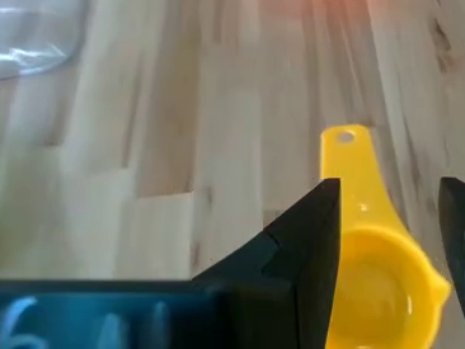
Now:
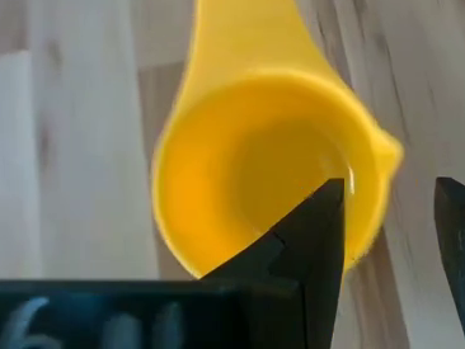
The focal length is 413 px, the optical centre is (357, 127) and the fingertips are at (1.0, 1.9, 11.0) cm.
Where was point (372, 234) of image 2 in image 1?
[428, 346]
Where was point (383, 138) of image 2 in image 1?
[439, 279]
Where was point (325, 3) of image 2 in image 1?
[393, 175]
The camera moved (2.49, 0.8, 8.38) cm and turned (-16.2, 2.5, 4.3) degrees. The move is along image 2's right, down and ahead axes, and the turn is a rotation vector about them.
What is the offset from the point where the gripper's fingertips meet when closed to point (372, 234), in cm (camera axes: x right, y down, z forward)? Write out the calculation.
Same point in image 1: (428, 346)
Lens distortion: small
Without the rotation = (428, 346) rotated by (16.2, -2.5, -4.3) degrees = (414, 207)
Disparity in x = 414 - 372 = 42 px
Pixels from centre = 414 - 357 = 57 px
Depth = (focal length * move right - pixels from centre * move ahead) / disparity = (413 * 2.49 - 57 * 8.38) / 42 = (1028.37 - 477.66) / 42 = 550.71 / 42 = 13.1 cm
Right of the camera = (x - centre x) * depth / focal length = (372 - 357) * 13.1 / 413 = 0.5 cm
Down from the camera = (y - centre y) * depth / focal length = (234 - 127) * 13.1 / 413 = 3.4 cm
Offset = (right, down, depth) - fingertips = (0.5, 3.4, 13.1) - (1.0, 1.9, 11.0) = (-0.5, 1.5, 2.1) cm
Is that point where the fingertips would close? no
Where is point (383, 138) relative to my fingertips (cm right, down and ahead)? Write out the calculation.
Same point in image 1: (439, 279)
Lens distortion: small
Without the rotation = (439, 279) rotated by (16.2, -2.5, -4.3) degrees = (422, 150)
Disparity in x = 422 - 383 = 39 px
Pixels from centre = 422 - 357 = 65 px
Depth = (focal length * move right - pixels from centre * move ahead) / disparity = (413 * 2.49 - 65 * 8.38) / 39 = (1028.37 - 544.7) / 39 = 483.67 / 39 = 12.4 cm
Right of the camera = (x - centre x) * depth / focal length = (383 - 357) * 12.4 / 413 = 0.8 cm
Down from the camera = (y - centre y) * depth / focal length = (138 - 127) * 12.4 / 413 = 0.3 cm
Offset = (right, down, depth) - fingertips = (0.8, 0.3, 12.4) - (1.0, 1.9, 11.0) = (-0.2, -1.6, 1.4) cm
Is that point where the fingertips would close? no
